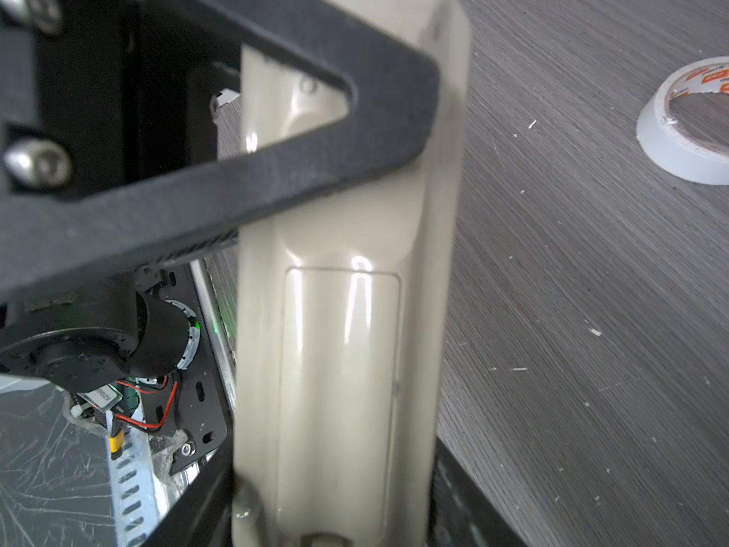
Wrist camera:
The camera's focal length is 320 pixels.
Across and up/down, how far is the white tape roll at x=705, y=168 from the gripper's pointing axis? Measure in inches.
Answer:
10.6 in right and 1.7 in up
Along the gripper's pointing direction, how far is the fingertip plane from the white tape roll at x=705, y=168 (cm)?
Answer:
17.0 cm
